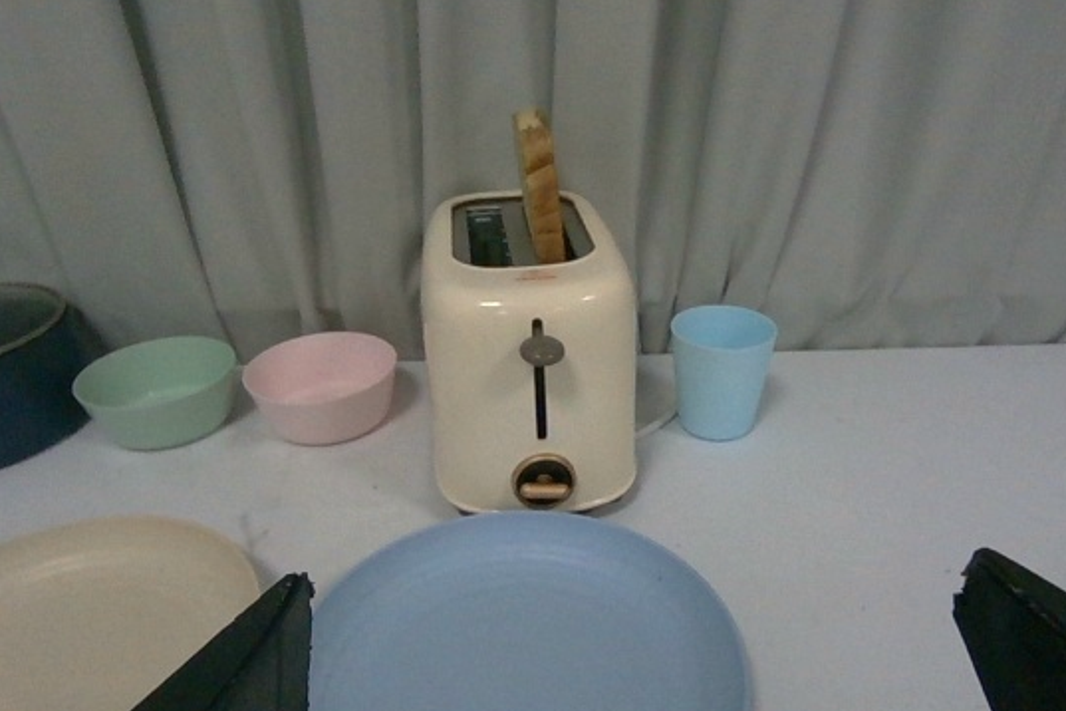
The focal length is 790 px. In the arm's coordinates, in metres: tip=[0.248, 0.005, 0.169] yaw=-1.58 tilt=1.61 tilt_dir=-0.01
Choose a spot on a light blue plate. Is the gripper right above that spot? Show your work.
Light blue plate: at (519, 688)
Spot straight below the gripper: below the picture
Offset right in the picture: about -0.026 m
Offset up in the picture: about 0.213 m
Picture right, in the arm's axes = (cos(yaw), sin(yaw)) = (cos(-1.58), sin(-1.58)) = (-0.009, -1.000)
Picture up, in the arm's axes = (-sin(yaw), cos(yaw)) = (1.000, -0.009)
Move = offset right * picture right + offset up * picture up = -0.026 * (-0.009, -1.000) + 0.213 * (1.000, -0.009) = (0.213, 0.024) m
New position = tip + move = (0.248, 0.005) + (0.213, 0.024) = (0.461, 0.029) m
Distance to move = sqrt(0.213^2 + 0.024^2) = 0.214 m
Lined up (within 0.02 m)? 0.214 >= 0.02, so no
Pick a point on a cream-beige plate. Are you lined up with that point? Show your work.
Cream-beige plate: at (40, 680)
Spot straight below the gripper: below the picture
Offset right in the picture: about -0.281 m
Offset up in the picture: about 0.221 m
Picture right, in the arm's axes = (cos(yaw), sin(yaw)) = (cos(-1.58), sin(-1.58)) = (-0.009, -1.000)
Picture up, in the arm's axes = (-sin(yaw), cos(yaw)) = (1.000, -0.009)
Move = offset right * picture right + offset up * picture up = -0.281 * (-0.009, -1.000) + 0.221 * (1.000, -0.009) = (0.224, 0.279) m
New position = tip + move = (0.248, 0.005) + (0.224, 0.279) = (0.472, 0.284) m
Distance to move = sqrt(0.224^2 + 0.279^2) = 0.358 m
Lined up (within 0.02 m)? 0.358 >= 0.02, so no
